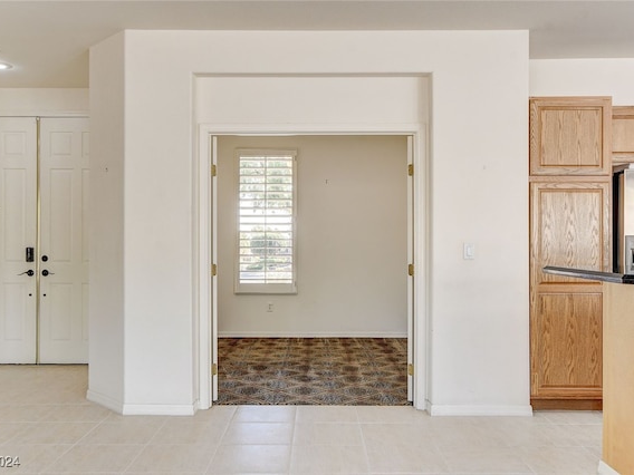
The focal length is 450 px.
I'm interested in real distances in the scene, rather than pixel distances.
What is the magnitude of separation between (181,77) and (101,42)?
0.76 m

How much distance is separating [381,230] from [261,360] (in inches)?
90.5

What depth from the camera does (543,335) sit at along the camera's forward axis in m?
3.29

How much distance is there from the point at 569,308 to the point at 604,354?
0.91 m

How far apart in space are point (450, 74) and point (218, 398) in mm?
3084

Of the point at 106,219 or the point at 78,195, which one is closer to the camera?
the point at 106,219

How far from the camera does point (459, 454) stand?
8.81ft

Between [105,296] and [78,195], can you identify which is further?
[78,195]

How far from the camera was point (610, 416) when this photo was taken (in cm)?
239

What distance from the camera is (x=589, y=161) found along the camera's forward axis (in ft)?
10.8

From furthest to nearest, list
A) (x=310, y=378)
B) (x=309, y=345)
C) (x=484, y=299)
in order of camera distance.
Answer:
1. (x=309, y=345)
2. (x=310, y=378)
3. (x=484, y=299)

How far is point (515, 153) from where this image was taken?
3265 mm

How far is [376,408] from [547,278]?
1.61m

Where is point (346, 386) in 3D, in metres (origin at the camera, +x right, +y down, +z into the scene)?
(0.26, 1.31, 3.92)

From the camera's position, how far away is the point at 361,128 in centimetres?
339

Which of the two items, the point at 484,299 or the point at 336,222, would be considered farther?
the point at 336,222

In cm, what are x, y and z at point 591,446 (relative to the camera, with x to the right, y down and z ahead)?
(170, 130, 278)

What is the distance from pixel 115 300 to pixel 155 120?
1368 mm

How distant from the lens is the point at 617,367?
2330 millimetres

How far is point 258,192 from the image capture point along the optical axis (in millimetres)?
5725

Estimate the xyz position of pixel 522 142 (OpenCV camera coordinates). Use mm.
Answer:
(1502, -696, 3262)

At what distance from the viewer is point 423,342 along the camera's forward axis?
3.39 meters

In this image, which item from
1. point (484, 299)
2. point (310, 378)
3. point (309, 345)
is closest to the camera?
point (484, 299)
